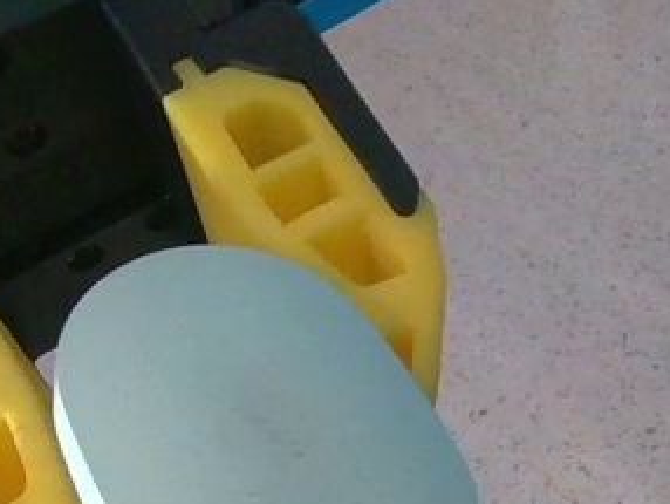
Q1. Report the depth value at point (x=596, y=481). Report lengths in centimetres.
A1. About 42.6 cm from the camera.

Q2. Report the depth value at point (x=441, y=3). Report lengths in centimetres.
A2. About 75.9 cm from the camera.

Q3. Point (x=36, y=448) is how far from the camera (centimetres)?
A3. 11.5 cm.

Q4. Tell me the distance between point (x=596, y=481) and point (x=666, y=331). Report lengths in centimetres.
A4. Just about 9.8 cm.

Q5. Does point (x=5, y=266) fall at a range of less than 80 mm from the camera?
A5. No.

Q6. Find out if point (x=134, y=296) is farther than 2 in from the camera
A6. Yes.

